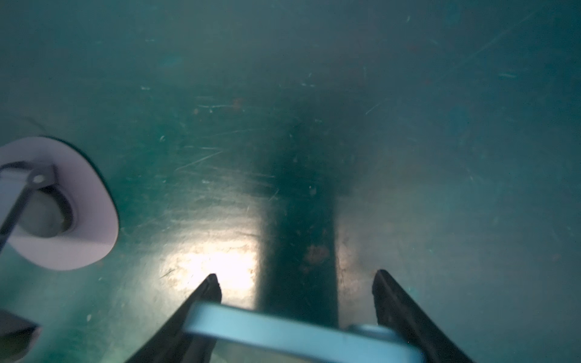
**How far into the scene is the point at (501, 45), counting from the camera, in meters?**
roughly 0.105 m

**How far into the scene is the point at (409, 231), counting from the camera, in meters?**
roughly 0.129 m

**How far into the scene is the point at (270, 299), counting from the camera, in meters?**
roughly 0.143 m

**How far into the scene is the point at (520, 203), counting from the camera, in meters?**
roughly 0.124 m

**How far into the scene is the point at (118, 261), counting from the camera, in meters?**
roughly 0.140 m

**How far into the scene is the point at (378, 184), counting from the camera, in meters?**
roughly 0.123 m

